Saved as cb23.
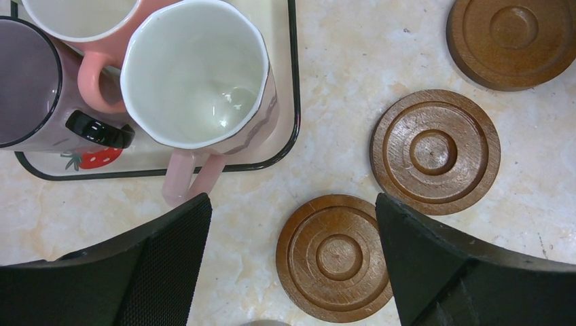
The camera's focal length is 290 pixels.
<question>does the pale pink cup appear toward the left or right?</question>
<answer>left</answer>
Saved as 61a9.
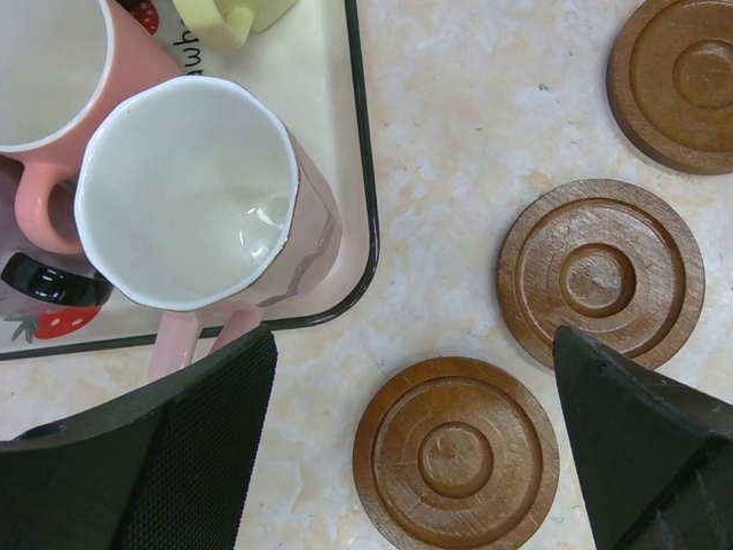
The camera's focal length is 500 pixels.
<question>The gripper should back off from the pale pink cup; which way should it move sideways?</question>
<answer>right</answer>
